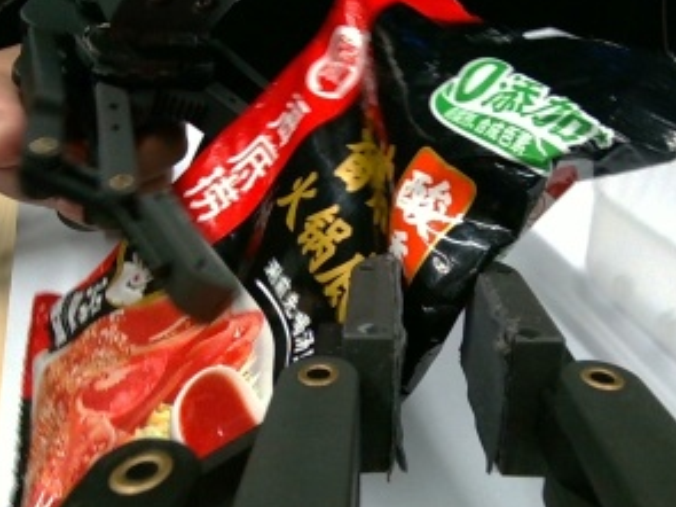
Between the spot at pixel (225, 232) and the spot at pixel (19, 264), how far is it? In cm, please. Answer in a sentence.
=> That's roughly 18.2 centimetres.
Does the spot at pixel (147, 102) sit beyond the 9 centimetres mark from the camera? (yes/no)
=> Yes
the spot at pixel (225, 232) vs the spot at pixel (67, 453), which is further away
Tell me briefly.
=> The spot at pixel (225, 232), I'd say.
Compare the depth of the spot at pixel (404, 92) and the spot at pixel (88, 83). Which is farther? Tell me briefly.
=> the spot at pixel (88, 83)
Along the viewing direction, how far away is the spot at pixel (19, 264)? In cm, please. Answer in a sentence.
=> It's 28.7 centimetres away.
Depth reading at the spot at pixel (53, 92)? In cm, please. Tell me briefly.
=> 16.7 centimetres, roughly.
